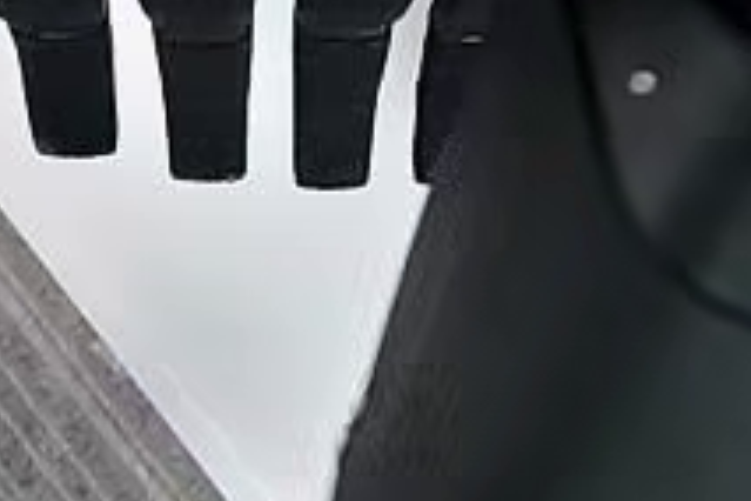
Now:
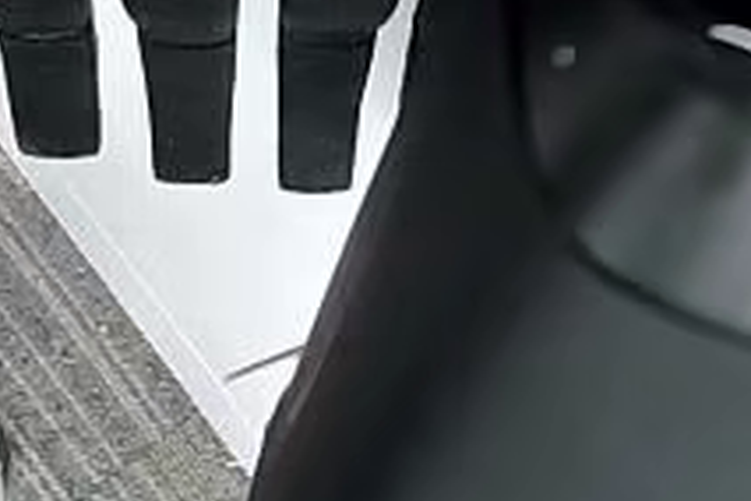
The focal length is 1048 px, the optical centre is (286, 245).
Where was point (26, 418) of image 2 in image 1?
out of view
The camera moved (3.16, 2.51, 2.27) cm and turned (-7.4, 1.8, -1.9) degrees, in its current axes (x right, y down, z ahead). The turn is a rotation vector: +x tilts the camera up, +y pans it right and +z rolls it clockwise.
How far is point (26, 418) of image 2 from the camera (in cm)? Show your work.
Same point in image 1: out of view, so can't triangulate
Estimated depth ≈ 59.9 cm
